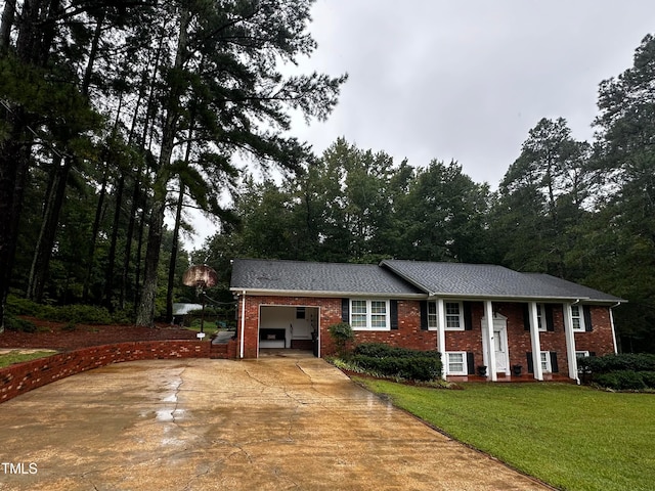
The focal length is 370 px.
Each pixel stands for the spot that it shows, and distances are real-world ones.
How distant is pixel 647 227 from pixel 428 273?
11.0 meters

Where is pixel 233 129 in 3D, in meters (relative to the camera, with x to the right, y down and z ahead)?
(-3.92, -4.86, 15.31)

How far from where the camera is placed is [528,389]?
12414 millimetres

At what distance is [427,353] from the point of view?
12.6 m

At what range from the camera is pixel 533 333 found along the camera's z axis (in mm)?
14320

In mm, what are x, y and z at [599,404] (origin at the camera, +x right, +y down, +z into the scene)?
(7701, 4510, 10375)

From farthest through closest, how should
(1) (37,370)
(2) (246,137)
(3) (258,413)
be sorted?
(2) (246,137), (1) (37,370), (3) (258,413)

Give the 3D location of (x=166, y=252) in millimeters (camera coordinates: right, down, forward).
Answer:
(-17667, 729, 40125)

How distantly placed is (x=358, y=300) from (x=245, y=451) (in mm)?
9748

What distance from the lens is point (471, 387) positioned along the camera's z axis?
40.3 ft

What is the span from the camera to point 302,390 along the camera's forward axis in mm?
8156

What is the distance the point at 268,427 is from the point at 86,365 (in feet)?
20.7

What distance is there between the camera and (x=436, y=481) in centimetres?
378

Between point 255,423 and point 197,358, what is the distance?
720 centimetres

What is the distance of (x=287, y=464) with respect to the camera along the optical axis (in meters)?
3.96

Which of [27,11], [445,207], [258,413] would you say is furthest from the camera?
[445,207]

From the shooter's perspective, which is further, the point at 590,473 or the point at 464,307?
the point at 464,307

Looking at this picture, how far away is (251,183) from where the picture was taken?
3064 centimetres

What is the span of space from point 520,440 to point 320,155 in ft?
94.0

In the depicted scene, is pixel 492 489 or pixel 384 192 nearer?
pixel 492 489

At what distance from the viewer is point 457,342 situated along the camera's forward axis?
1434cm

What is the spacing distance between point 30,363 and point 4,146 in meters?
6.40

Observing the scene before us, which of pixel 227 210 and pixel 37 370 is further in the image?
pixel 227 210
